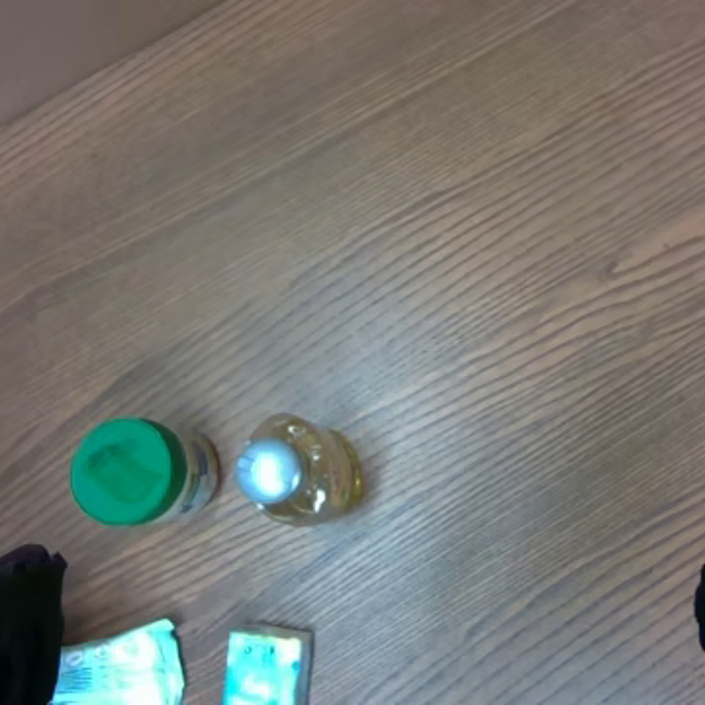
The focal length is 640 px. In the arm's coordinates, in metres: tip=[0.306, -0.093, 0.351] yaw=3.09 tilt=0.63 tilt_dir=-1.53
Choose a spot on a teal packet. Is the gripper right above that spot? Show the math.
Teal packet: pixel (120, 668)
Going straight down, the gripper lands at: (430, 500)
Offset right in the picture: about -0.205 m
Offset up in the picture: about -0.112 m
Picture right, in the arm's axes = (cos(yaw), sin(yaw)) = (cos(3.09), sin(3.09)) = (-0.999, 0.052)
Picture up, in the arm's axes = (-sin(yaw), cos(yaw)) = (-0.052, -0.999)
Move = offset right * picture right + offset up * picture up = -0.205 * (-0.999, 0.052) + (-0.112) * (-0.052, -0.999) = (0.211, 0.101) m
New position = tip + move = (0.306, -0.093) + (0.211, 0.101) = (0.517, 0.008) m
Length of the move = sqrt(0.211^2 + 0.101^2) = 0.234 m
Lined up (within 0.02 m)? 0.234 >= 0.02, so no
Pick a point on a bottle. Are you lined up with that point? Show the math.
Bottle: pixel (141, 472)
Going straight down, the gripper lands at: (430, 500)
Offset right in the picture: about -0.173 m
Offset up in the picture: about 0.016 m
Picture right, in the arm's axes = (cos(yaw), sin(yaw)) = (cos(3.09), sin(3.09)) = (-0.999, 0.052)
Picture up, in the arm's axes = (-sin(yaw), cos(yaw)) = (-0.052, -0.999)
Move = offset right * picture right + offset up * picture up = -0.173 * (-0.999, 0.052) + 0.016 * (-0.052, -0.999) = (0.172, -0.025) m
New position = tip + move = (0.306, -0.093) + (0.172, -0.025) = (0.478, -0.118) m
Length of the move = sqrt(0.172^2 + (-0.025)^2) = 0.174 m
Lined up (within 0.02 m)? 0.174 >= 0.02, so no
